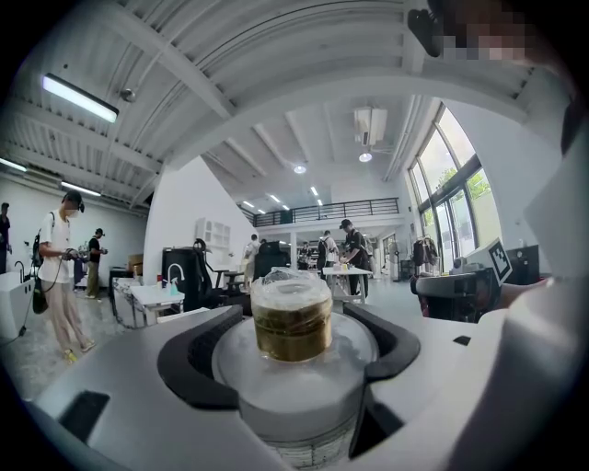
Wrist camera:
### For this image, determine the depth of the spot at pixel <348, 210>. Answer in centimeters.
628.5 centimeters.

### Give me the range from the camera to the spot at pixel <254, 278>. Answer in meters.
1.764 meters.

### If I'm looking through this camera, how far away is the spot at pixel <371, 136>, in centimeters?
403.1 centimeters.

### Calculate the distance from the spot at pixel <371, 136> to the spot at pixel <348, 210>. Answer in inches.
130.0 inches.

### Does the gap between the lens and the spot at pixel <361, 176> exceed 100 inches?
Yes.

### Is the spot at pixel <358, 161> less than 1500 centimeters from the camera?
Yes.

